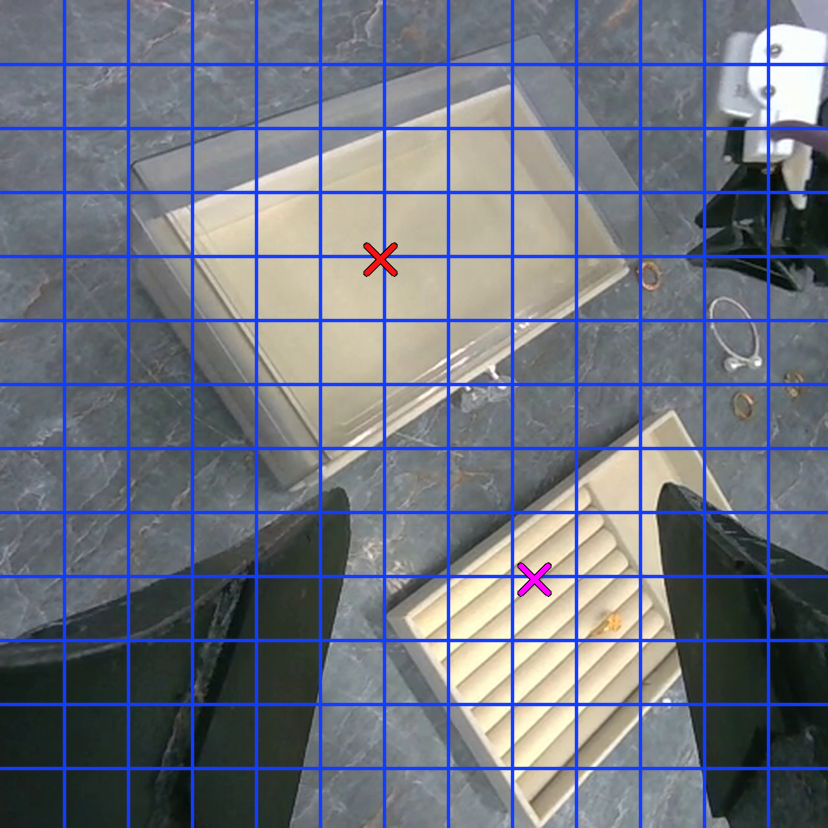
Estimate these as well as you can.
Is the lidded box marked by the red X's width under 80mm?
no
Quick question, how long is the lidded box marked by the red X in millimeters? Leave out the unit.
246
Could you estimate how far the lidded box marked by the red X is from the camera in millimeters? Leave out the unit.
361
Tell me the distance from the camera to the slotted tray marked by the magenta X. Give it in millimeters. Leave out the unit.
393
